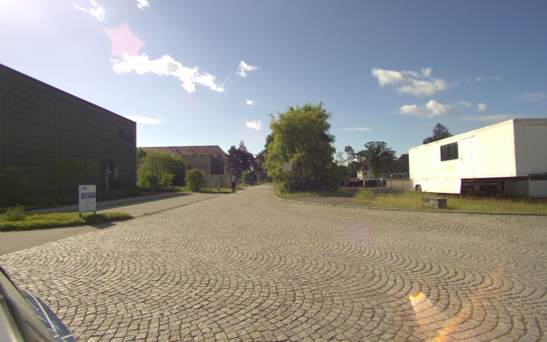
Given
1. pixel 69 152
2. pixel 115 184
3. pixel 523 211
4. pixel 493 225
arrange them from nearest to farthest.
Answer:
pixel 493 225 < pixel 523 211 < pixel 69 152 < pixel 115 184

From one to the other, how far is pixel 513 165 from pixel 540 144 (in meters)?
1.34

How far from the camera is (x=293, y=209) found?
1519 centimetres

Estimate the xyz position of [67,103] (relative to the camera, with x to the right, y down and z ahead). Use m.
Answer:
(-20.51, -6.55, 28.97)

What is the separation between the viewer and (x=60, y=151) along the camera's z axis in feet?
91.2

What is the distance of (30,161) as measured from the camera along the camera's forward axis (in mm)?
24188

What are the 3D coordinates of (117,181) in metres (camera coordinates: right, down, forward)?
(-17.16, 1.25, 32.20)

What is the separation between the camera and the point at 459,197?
15.9 metres

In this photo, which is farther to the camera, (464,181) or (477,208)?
(464,181)

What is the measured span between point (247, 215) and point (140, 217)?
14.8 ft

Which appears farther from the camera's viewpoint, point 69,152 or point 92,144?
point 92,144

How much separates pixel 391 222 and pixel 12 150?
91.6 feet

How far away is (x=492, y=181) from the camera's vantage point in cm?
1604

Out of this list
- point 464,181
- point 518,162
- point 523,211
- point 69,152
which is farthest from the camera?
point 69,152

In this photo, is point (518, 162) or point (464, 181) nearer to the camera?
point (518, 162)

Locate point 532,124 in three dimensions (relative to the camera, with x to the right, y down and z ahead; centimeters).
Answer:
(1132, -191, 1221)

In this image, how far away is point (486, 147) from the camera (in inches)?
549

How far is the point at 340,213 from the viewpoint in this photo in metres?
12.9

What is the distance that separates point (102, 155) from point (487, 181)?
37.6m

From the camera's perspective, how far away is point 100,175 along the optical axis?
3408 cm

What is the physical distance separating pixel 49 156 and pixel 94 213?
67.4 feet

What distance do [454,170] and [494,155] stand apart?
3162 millimetres

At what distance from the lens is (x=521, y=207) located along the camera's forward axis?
11778mm
